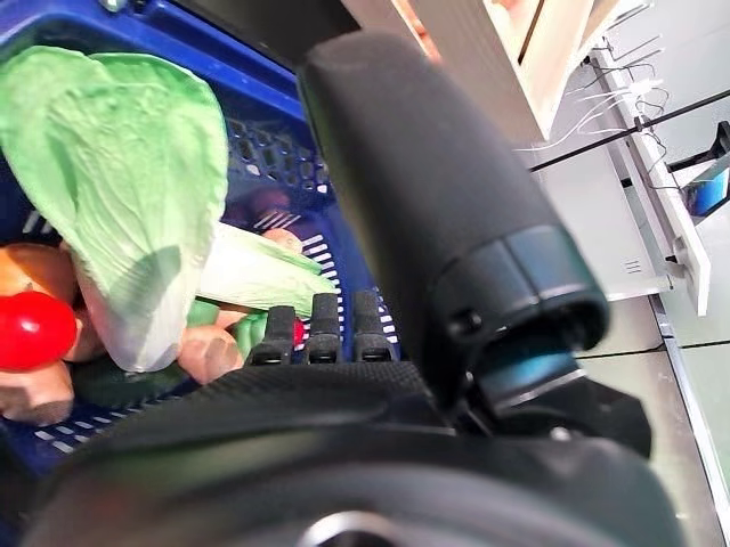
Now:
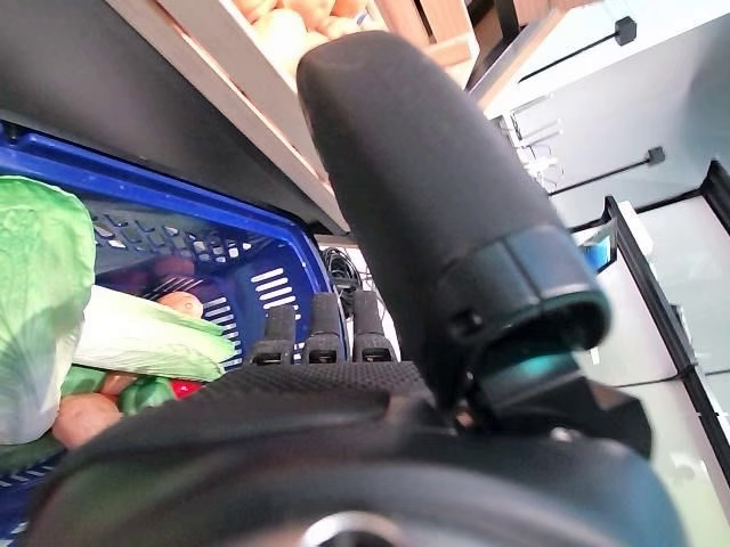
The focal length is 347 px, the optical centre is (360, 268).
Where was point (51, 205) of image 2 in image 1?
[179, 97]
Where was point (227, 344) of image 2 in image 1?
[327, 283]
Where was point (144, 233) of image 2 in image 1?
[257, 149]
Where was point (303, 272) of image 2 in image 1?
hidden
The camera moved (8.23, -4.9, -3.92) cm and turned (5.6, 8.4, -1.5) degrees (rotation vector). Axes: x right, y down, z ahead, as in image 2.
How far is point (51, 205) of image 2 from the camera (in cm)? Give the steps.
In image 1: (179, 97)
Lens distortion: small
Corrected for the turn = (179, 97) rotated by (-5.6, -8.4, 1.5) degrees = (123, 119)
Shift in y = 119 − 205 = -86 px
Pixels from centre = 119 − 268 = -149 px
Depth = (focal length × move down − pixels from centre × move ahead) / shift = (347 × (-4.9) − (-149) × (-3.92)) / (-86) = (-1700.3 − 584.08) / (-86) = -2284.38 / (-86) = 26.6 cm
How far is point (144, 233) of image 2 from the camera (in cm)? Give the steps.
In image 1: (257, 149)
Lens distortion: small
Corrected for the turn = (257, 149) rotated by (-5.6, -8.4, 1.5) degrees = (206, 177)
Shift in x = 206 − 144 = 62 px
Pixels from centre = 206 − 360 = -154 px
Depth = (focal length × move right − pixels from centre × move ahead) / shift = (347 × 8.23 − (-154) × (-3.92)) / 62 = (2855.81 − 603.68) / 62 = 2252.13 / 62 = 36.3 cm
